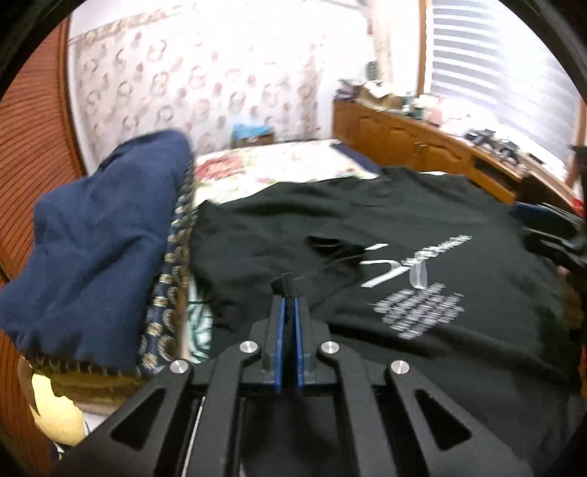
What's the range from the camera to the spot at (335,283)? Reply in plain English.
19.8 centimeters or so.
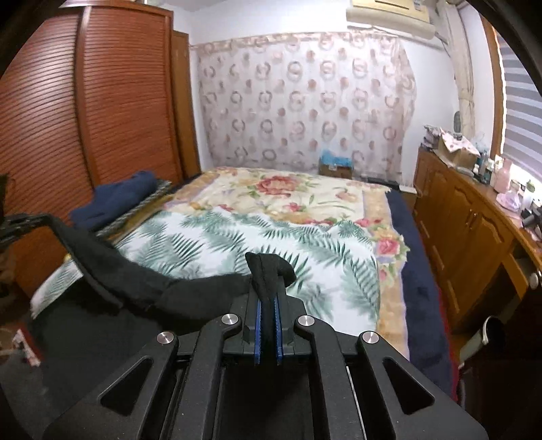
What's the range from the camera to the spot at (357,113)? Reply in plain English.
162.8 centimeters or so.
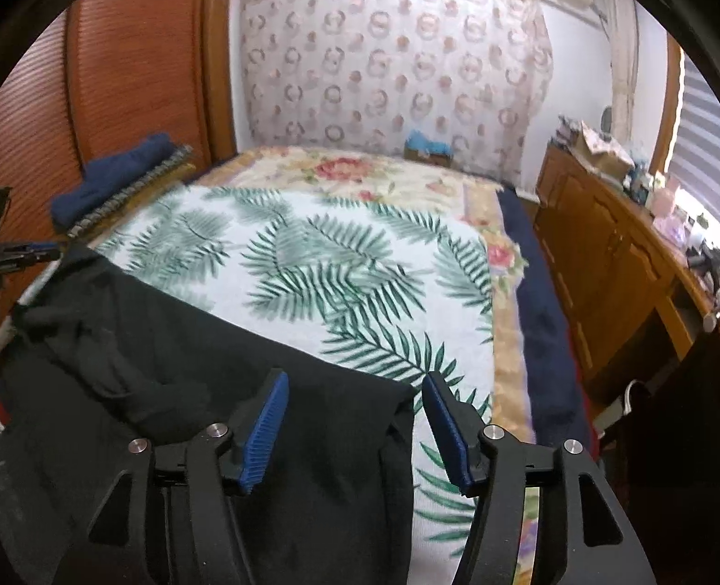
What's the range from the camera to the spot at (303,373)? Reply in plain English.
18.2 centimeters or so.
